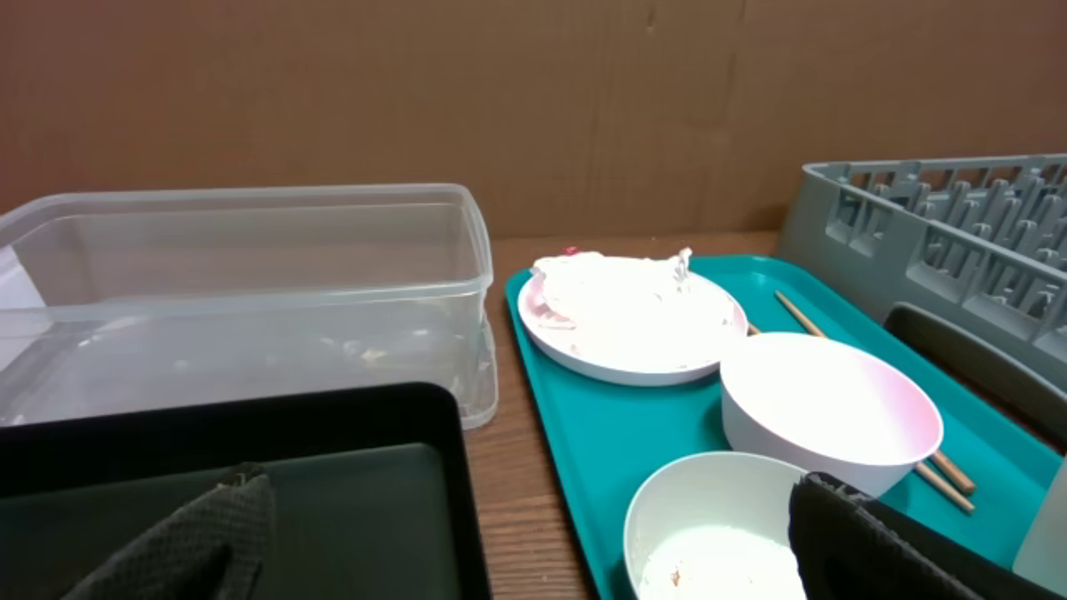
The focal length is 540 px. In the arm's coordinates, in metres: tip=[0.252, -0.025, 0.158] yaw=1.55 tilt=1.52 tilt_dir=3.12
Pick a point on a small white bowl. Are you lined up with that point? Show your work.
Small white bowl: at (827, 410)
Going straight down, the gripper lands: below the image
Error right in the image ≈ 0.201 m
Error up in the image ≈ 0.207 m
Image right, in the arm's axes = (cos(yaw), sin(yaw)) = (cos(1.55), sin(1.55)) = (0.021, 1.000)
Image up, in the arm's axes = (-sin(yaw), cos(yaw)) = (-1.000, 0.021)
Move = error right × image right + error up × image up = 0.201 × (0.021, 1.000) + 0.207 × (-1.000, 0.021) = (-0.203, 0.205) m
Target = tip + move = (0.252, -0.025) + (-0.203, 0.205) = (0.049, 0.180) m
Length of the move = √((-0.203)² + 0.205²) = 0.289 m
Lined up (within 0.02 m)? 0.289 ≥ 0.02, so no
